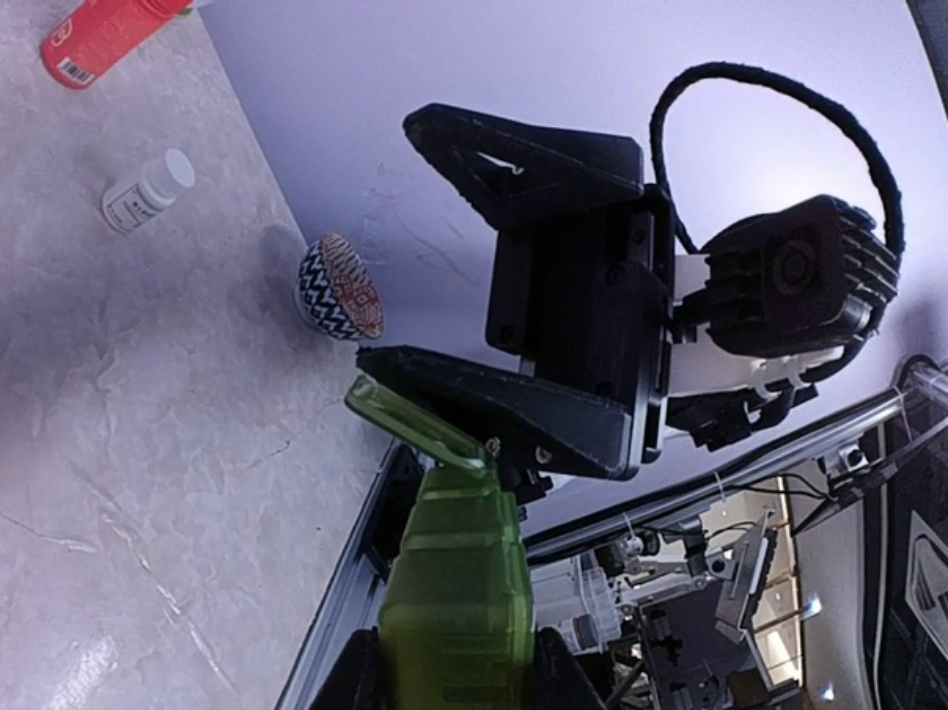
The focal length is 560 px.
**In a vertically flipped version of this photo, is the small white-capped bottle @ column 153, row 187 on the left or right?**
left

**If the red-orange bottle @ column 104, row 30 slid a bit rightward in the camera's view, would the room between it and the gripper become larger or smaller?**
smaller

